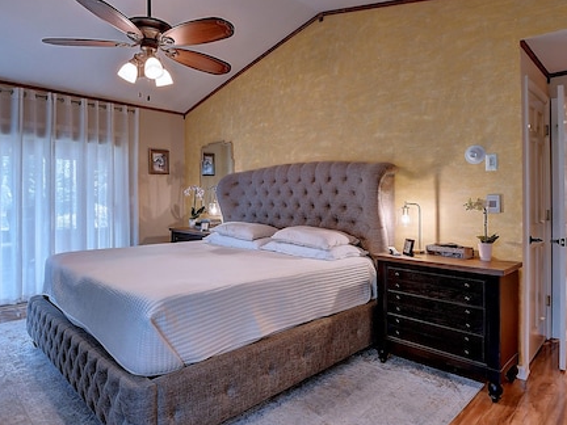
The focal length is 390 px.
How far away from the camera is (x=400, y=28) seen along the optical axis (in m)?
3.44

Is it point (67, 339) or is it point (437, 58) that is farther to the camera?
point (437, 58)

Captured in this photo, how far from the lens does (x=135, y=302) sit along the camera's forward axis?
1.98 metres

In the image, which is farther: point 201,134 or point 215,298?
point 201,134

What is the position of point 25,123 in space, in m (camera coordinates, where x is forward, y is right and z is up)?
(4.48, -3.02, 1.04)

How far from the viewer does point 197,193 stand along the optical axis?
5773mm

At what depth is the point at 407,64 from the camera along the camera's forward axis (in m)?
3.42

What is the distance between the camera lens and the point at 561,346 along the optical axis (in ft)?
9.91

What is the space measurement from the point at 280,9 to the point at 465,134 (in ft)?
6.84

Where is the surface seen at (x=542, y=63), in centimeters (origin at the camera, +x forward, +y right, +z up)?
(330, 216, 125)

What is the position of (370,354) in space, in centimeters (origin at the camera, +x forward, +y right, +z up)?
(328, 70, -115)

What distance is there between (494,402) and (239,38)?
3.86m

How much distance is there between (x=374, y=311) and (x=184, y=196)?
376cm

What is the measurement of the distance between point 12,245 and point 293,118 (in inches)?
138

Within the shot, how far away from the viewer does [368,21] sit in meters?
3.67

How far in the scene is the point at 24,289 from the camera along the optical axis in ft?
15.0

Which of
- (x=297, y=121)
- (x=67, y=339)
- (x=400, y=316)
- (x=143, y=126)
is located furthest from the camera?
(x=143, y=126)

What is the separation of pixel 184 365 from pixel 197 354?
0.08 m

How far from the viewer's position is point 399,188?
3.57 meters

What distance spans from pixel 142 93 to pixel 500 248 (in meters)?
4.50

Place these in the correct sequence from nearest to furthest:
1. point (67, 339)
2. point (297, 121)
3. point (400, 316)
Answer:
1. point (67, 339)
2. point (400, 316)
3. point (297, 121)

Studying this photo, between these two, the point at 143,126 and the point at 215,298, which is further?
the point at 143,126

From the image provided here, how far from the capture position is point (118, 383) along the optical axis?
6.26ft
